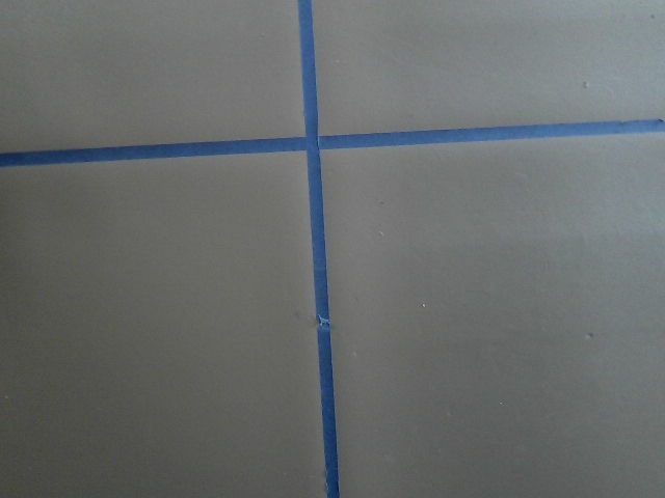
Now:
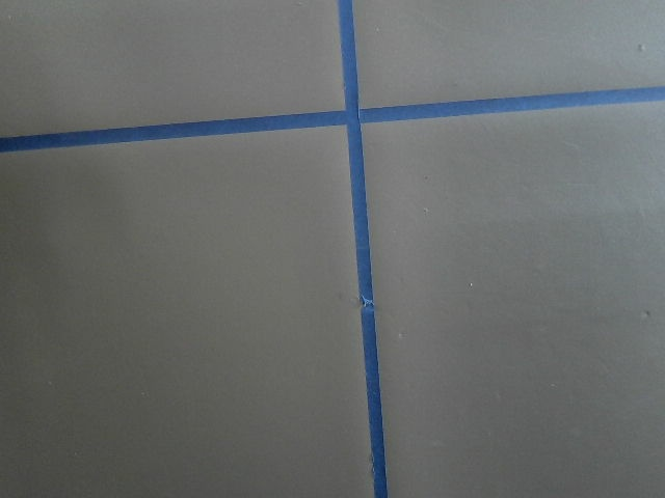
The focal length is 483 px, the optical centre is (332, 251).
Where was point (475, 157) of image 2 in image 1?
[428, 184]
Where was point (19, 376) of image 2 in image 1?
out of view
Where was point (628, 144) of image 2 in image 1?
[572, 175]
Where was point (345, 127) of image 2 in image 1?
[305, 152]
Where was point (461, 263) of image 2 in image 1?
[414, 284]
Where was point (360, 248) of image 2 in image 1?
[317, 269]
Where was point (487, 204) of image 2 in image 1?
[440, 229]
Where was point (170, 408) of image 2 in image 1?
[129, 422]
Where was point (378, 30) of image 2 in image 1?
[338, 62]
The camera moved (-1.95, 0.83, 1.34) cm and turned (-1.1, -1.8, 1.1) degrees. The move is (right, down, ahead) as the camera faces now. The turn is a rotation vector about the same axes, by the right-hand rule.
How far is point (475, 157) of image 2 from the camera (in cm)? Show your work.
Same point in image 1: (428, 184)
Lens distortion: small
With the camera's turn undone = (428, 184) rotated by (1.1, 1.8, -1.1) degrees = (443, 172)
Parallax in x = 443 − 475 = -32 px
Pixels from centre = 443 − 332 = 111 px
Depth = (focal length × move right − pixels from centre × move ahead) / parallax = (483 × (-1.95) − 111 × 1.34) / (-32) = (-941.85 − 148.74) / (-32) = -1090.59 / (-32) = 34.1 cm
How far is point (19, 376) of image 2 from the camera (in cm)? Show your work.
Same point in image 1: out of view, so can't triangulate
Depth by eye ≈ 35.0 cm
